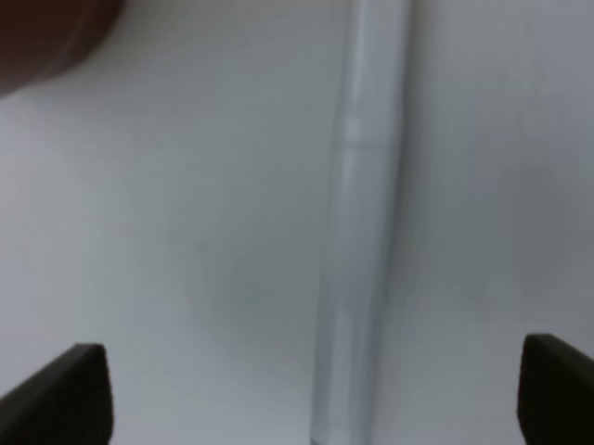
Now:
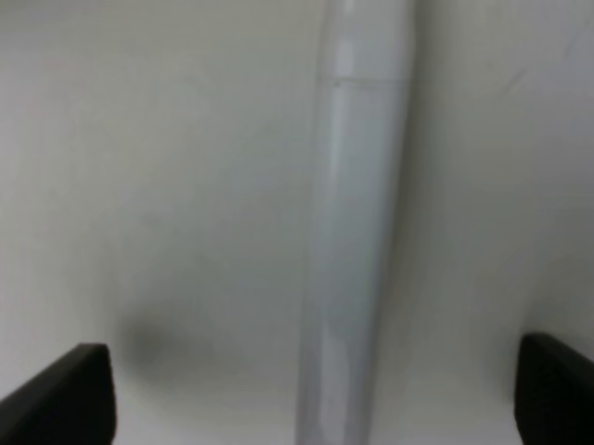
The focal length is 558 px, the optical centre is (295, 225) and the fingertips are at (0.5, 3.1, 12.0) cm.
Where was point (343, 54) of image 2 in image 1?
[351, 124]
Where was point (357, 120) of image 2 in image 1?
[361, 172]
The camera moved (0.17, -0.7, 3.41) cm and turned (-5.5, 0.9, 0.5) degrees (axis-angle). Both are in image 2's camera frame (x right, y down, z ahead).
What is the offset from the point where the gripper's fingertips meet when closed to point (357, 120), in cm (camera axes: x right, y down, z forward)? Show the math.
Same point in image 1: (361, 172)
Lens distortion: small
With the camera's turn undone = (361, 172) rotated by (5.5, -0.9, -0.5) degrees = (352, 117)
Shift in x = 352 - 357 = -5 px, too small to triangulate
Estimated depth ≈ 10.5 cm
Right of the camera = (x - centre x) × depth / focal length = (357 - 295) × 10.5 / 558 = 1.2 cm
Down from the camera = (y - centre y) × depth / focal length = (120 - 225) × 10.5 / 558 = -2.0 cm
From the fingertips = (right, down, depth) - fingertips = (1.2, -2.0, 10.5) - (0.5, 3.1, 12.0) = (0.7, -5.1, -1.5) cm
Would closing now pinch that exact spot? no
